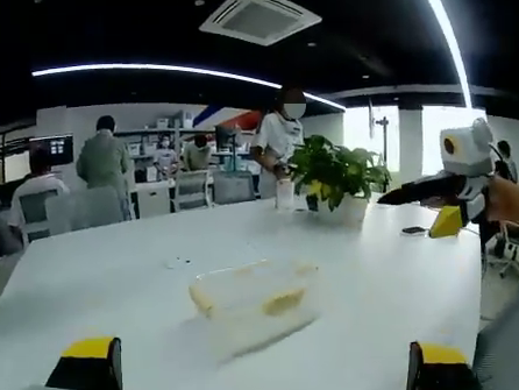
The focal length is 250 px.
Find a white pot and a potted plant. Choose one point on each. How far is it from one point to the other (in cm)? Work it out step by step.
White pot: pixel (349, 213), depth ≈ 84.8 cm
Potted plant: pixel (339, 176), depth ≈ 81.0 cm
Gap in the image plane ≈ 13.5 cm
Depth gap = 84.8 - 81.0 = 3.8 cm
Total distance = √(gap in the image plane² + depth gap²) = √(13.5² + 3.8²) = 14.0 cm
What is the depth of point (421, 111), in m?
4.179
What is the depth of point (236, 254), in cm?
62.6
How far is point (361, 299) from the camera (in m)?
0.404
